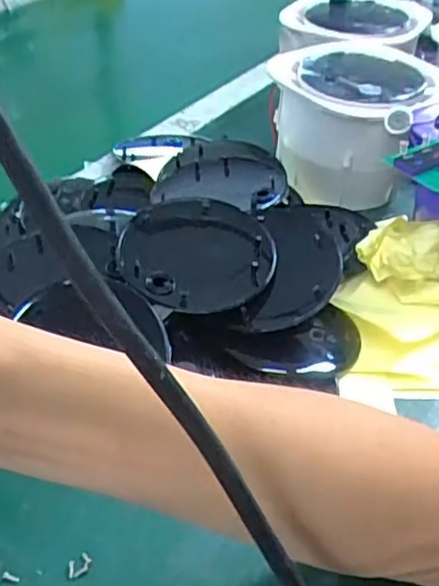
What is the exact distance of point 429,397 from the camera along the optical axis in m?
0.414

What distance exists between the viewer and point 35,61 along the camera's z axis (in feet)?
3.349

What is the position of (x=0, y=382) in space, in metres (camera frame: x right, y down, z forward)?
(-0.060, 0.024, 0.173)

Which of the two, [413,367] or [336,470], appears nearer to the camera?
[336,470]

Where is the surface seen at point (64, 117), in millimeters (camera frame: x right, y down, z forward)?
(-292, -327, 1225)

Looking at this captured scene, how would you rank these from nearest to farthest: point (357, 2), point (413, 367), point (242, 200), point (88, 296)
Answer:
point (88, 296), point (413, 367), point (242, 200), point (357, 2)

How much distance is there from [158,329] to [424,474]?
0.586ft

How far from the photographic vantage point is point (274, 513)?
9.03 inches

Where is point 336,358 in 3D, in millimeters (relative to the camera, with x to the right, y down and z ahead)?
(77, 43, 424)

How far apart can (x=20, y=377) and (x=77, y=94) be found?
1075 millimetres

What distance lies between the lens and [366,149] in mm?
531

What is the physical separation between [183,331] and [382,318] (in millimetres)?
146

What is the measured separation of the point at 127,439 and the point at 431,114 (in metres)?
0.418

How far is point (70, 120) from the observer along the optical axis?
4.060 feet

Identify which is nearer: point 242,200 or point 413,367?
point 413,367

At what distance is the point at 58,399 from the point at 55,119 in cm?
113.2

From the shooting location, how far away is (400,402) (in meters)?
0.413

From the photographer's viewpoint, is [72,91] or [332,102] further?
[72,91]

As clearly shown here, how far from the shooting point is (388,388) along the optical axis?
41.7cm

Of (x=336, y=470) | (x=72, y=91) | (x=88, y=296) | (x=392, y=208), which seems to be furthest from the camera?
(x=72, y=91)

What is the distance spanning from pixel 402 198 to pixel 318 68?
137mm

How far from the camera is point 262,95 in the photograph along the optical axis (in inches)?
29.45

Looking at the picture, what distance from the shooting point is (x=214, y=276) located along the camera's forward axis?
1.373 feet
